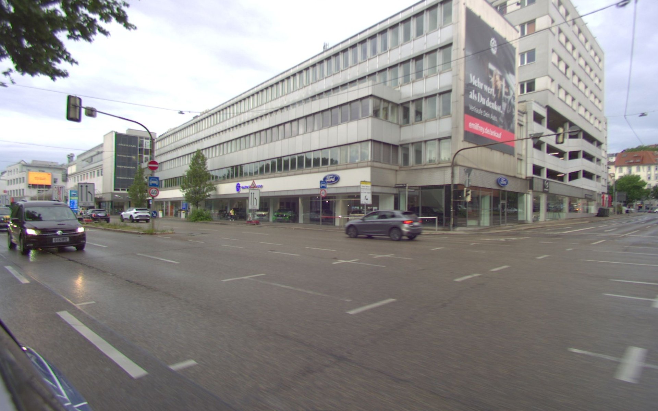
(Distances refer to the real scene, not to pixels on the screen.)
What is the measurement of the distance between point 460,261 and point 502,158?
83.0 feet

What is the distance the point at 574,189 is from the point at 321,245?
4509cm

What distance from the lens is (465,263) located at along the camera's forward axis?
30.5 ft

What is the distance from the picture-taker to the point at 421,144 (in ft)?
96.5

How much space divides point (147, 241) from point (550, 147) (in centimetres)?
4579

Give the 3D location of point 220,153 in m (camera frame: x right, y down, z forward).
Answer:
(-14.88, -7.14, 49.05)

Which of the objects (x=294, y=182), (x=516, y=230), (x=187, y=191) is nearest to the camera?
(x=516, y=230)

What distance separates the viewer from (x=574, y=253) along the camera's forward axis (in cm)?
1118

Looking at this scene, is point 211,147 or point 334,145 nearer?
point 334,145

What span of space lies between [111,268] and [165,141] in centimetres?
7940

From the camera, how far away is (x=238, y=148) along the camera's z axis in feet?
145

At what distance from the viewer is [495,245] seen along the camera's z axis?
46.3ft

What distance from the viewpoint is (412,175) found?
28128mm

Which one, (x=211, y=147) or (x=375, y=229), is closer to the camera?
(x=375, y=229)

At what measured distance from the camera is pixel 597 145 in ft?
189

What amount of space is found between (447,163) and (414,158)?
327 cm

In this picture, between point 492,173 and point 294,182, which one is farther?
point 294,182

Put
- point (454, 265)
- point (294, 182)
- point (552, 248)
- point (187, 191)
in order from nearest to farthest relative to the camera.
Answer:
1. point (454, 265)
2. point (552, 248)
3. point (294, 182)
4. point (187, 191)

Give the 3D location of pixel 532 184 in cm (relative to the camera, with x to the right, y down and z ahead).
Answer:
(2115, -196, 3467)

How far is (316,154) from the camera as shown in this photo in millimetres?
36823

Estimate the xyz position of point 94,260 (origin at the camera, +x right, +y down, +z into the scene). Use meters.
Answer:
(-6.75, 1.61, 10.04)

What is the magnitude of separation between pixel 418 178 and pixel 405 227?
1305 cm

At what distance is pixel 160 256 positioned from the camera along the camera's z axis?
423 inches
